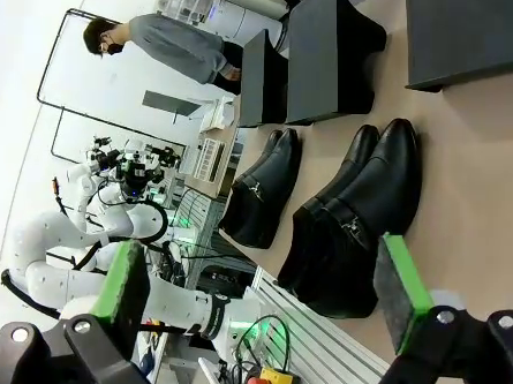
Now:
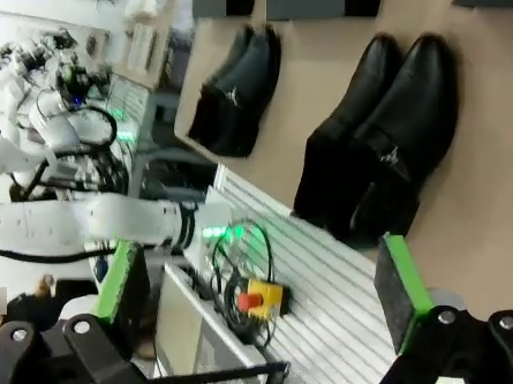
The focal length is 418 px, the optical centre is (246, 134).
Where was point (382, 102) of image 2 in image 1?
[354, 182]
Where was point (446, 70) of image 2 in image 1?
[412, 150]
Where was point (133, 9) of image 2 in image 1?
[205, 126]
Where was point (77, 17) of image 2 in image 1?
[155, 130]
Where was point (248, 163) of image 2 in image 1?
[267, 253]
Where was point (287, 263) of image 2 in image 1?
[301, 355]
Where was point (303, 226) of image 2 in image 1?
[319, 319]
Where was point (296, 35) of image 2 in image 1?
[315, 136]
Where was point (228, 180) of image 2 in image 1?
[263, 280]
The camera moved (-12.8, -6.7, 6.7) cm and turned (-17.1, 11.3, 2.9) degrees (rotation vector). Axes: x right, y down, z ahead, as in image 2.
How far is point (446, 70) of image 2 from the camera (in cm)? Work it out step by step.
In image 1: (412, 150)
Lens distortion: too large to triangulate
Depth by eye: about 44.4 cm
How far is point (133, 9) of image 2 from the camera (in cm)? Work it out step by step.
In image 1: (205, 126)
Lens distortion: too large to triangulate
Depth by eye: about 243.3 cm
